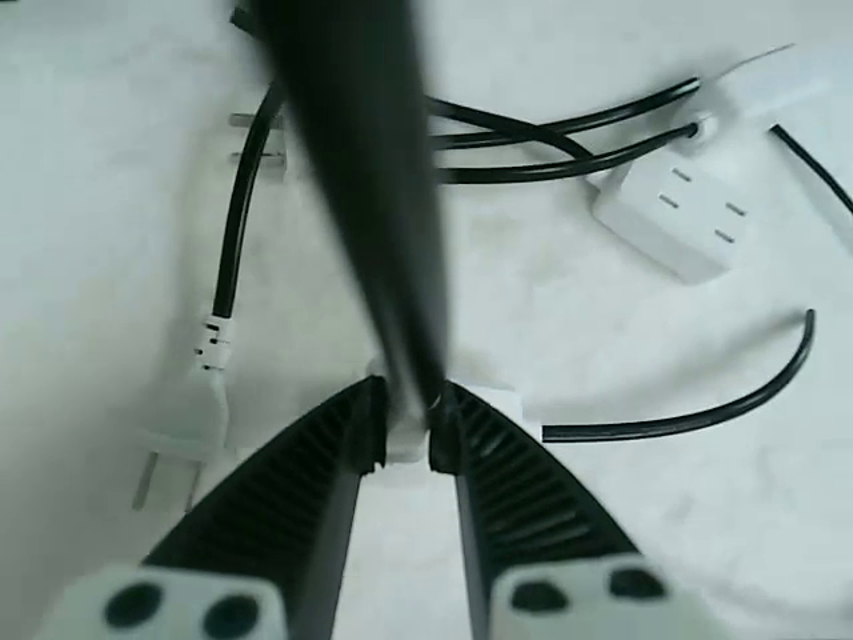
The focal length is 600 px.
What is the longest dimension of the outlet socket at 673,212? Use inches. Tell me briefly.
End to end, the outlet socket at 673,212 spans about 2 inches.
